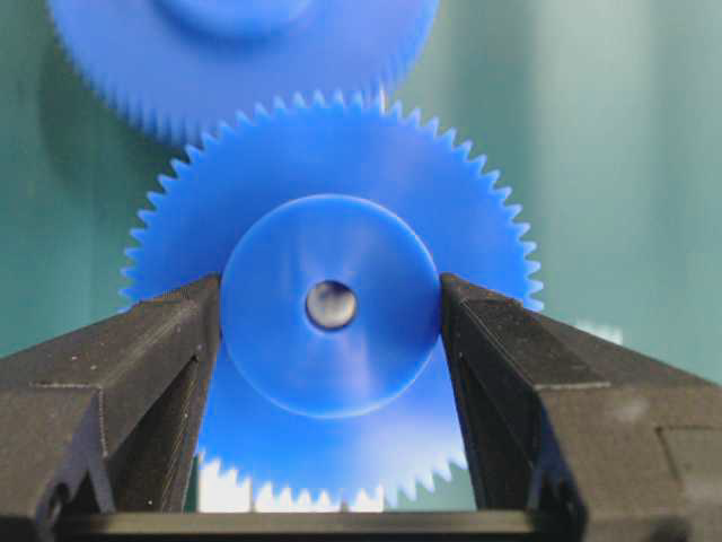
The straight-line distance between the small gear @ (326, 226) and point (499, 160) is 113 millimetres.
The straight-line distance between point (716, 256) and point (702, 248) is 6 millimetres.
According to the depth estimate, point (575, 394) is 96 millimetres from the camera.
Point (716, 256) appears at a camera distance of 240 millimetres.
